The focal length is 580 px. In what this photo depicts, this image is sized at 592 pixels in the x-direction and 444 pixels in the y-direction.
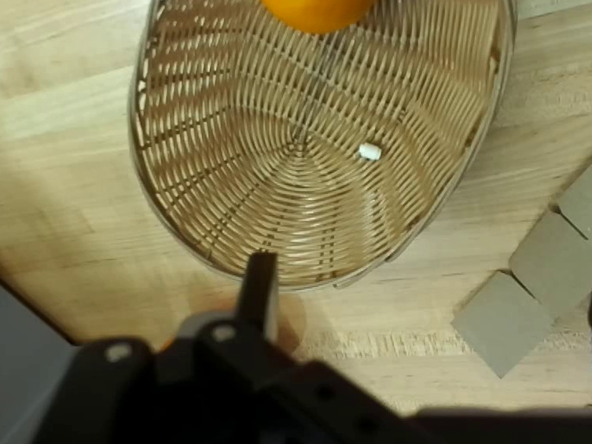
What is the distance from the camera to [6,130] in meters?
0.401

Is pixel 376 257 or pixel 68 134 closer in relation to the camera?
pixel 376 257

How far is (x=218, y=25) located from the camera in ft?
0.977

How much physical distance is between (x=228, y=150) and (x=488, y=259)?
0.168 meters

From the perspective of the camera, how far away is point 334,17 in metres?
0.249

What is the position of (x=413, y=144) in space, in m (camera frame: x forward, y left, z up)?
(0.296, -0.061, 0.040)

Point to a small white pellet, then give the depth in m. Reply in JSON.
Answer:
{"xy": [369, 152], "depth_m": 0.315}

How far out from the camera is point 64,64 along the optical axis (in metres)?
0.357

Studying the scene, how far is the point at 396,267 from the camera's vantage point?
366 mm

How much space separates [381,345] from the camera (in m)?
0.405

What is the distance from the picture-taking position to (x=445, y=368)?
1.305 feet

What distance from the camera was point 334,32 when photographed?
0.946 ft

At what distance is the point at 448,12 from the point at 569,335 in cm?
21.7

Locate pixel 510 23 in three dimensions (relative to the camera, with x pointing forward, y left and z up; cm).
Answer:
(21.7, -8.3, 7.7)

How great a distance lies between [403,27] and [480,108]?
6.5 centimetres

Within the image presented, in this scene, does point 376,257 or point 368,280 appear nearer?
point 376,257

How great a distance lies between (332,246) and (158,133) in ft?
0.367
